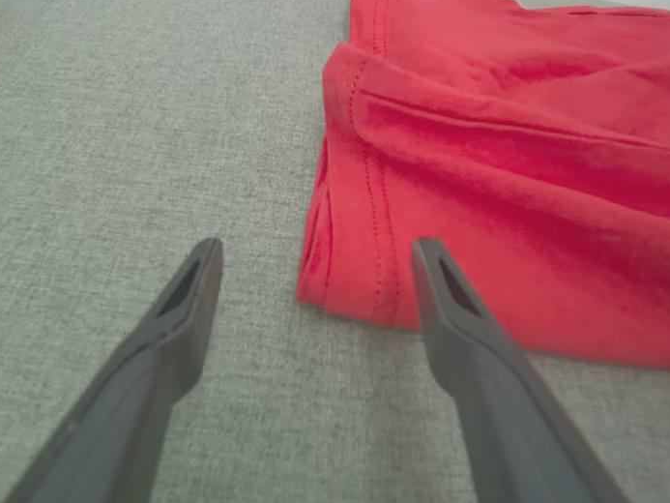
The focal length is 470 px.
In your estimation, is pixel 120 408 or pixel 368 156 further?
pixel 368 156

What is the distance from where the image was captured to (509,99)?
0.629 ft

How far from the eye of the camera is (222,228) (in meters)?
0.146

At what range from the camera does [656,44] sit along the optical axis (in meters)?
0.235

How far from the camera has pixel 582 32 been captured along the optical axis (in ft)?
0.802

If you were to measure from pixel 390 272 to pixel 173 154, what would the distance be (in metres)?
0.089

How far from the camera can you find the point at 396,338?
0.132 meters

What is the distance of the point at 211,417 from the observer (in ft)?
0.376

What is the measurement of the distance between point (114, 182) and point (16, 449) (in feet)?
0.278

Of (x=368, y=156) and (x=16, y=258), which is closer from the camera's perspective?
(x=16, y=258)

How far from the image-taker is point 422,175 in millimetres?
158

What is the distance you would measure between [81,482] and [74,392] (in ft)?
0.209

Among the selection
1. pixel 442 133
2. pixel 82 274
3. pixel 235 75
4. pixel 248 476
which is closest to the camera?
pixel 248 476

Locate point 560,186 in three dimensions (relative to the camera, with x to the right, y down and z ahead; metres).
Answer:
(0.069, -0.020, 0.145)

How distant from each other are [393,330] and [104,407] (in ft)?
0.271

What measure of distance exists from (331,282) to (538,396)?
67 millimetres

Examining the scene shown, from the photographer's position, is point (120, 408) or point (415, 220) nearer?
point (120, 408)

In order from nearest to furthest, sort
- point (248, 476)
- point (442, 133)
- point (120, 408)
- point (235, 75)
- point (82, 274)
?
1. point (120, 408)
2. point (248, 476)
3. point (82, 274)
4. point (442, 133)
5. point (235, 75)

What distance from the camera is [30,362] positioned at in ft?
0.382

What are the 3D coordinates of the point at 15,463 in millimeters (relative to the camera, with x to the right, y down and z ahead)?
(-74, 50, 104)

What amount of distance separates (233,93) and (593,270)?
0.481 feet

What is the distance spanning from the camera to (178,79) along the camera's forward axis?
0.628ft

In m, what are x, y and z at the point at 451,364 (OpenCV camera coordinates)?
(0.021, 0.020, 0.086)
